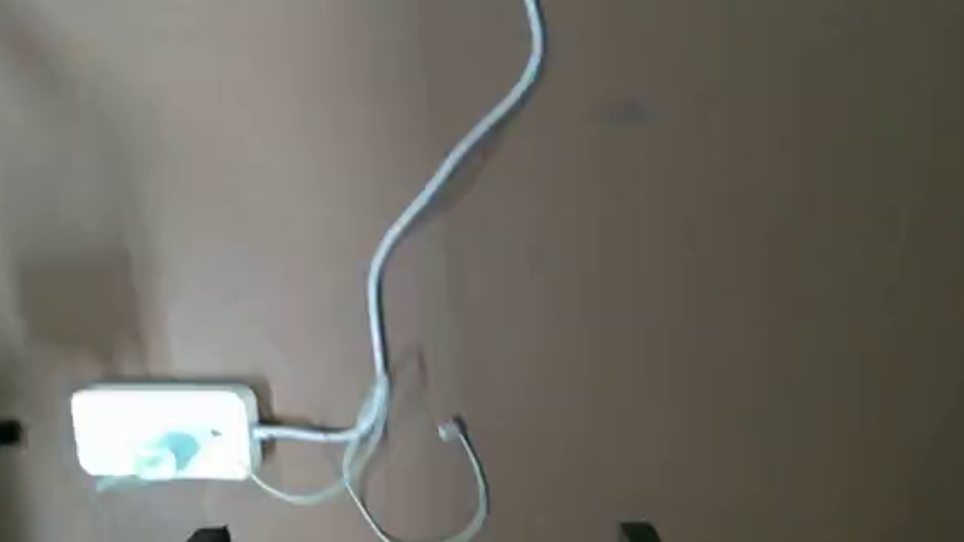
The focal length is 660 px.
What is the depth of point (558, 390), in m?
0.621
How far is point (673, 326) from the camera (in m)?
0.599
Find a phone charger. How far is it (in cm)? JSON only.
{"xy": [151, 432], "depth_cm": 64.1}
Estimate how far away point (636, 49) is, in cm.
56.3
